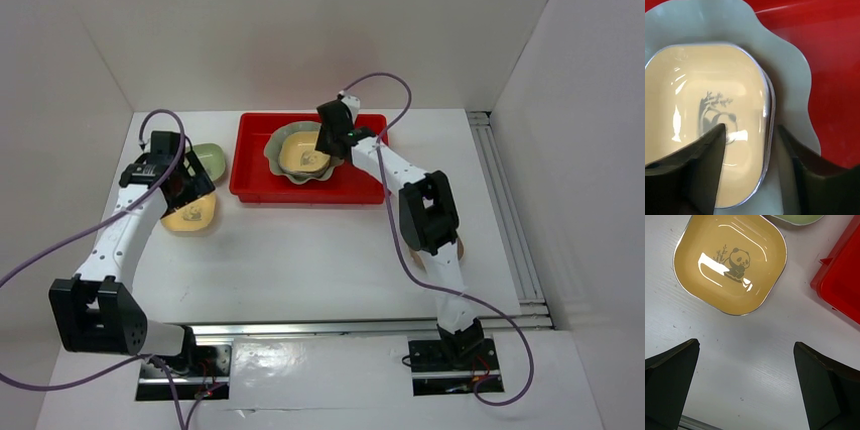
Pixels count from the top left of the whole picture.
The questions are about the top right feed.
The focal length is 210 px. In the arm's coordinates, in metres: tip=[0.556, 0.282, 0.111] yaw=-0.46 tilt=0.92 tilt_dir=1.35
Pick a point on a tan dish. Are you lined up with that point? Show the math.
Tan dish: at (680, 114)
Spot straight below the gripper: (761, 125)
Gap right in the image: about -0.096 m
Gap up in the image: about 0.006 m
Image right, in the arm's axes = (cos(yaw), sin(yaw)) = (cos(-0.46), sin(-0.46)) = (0.896, -0.444)
Image up, in the arm's axes = (-sin(yaw), cos(yaw)) = (0.444, 0.896)
Move = gap right * image right + gap up * image up = -0.096 * (0.896, -0.444) + 0.006 * (0.444, 0.896) = (-0.083, 0.048) m
Target = tip + move = (0.556, 0.282) + (-0.083, 0.048) = (0.473, 0.330) m
Distance to move = sqrt((-0.083)^2 + 0.048^2) = 0.096 m
Lined up (within 0.02 m)? 0.096 >= 0.02, so no
